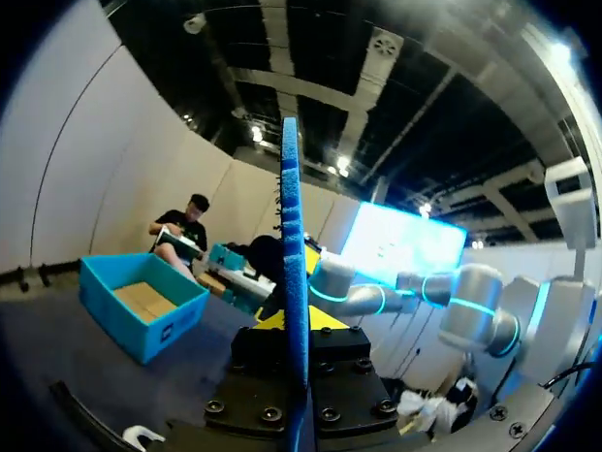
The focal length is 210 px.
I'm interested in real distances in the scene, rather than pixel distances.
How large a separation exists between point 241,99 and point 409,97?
13.683 ft

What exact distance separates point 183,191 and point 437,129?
4782 mm

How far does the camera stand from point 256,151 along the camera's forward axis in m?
5.942

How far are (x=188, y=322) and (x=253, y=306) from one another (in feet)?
4.395

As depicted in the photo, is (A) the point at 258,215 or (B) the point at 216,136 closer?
(A) the point at 258,215

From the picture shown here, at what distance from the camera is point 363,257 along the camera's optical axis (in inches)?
69.69

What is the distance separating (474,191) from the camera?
4060mm

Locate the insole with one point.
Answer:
[293,281]

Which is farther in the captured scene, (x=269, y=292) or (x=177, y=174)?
(x=177, y=174)

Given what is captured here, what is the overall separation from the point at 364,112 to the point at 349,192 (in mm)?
2591

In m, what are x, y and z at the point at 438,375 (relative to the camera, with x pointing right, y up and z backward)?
(1.790, -1.936, -1.660)

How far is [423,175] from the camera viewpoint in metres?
4.711

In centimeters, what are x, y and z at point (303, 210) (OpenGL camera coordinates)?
(3.4, 17.4, -238.0)

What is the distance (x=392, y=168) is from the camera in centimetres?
506.3

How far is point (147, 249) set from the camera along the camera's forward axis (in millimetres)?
2047

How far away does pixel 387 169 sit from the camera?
16.997 feet

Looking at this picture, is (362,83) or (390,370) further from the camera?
(362,83)

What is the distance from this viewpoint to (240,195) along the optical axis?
2593 millimetres
